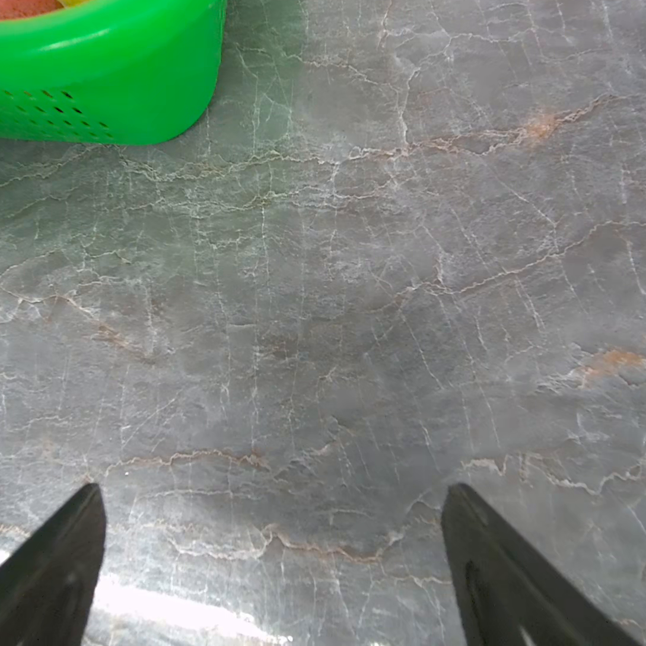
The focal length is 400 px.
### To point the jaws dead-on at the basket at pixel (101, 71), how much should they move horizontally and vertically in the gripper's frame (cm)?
Move the gripper 4.4 cm left and 8.7 cm up.

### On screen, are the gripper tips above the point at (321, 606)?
Yes.

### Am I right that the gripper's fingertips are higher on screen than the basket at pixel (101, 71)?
No.

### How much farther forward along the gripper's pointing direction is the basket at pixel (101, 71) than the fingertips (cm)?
About 5.1 cm, forward only.

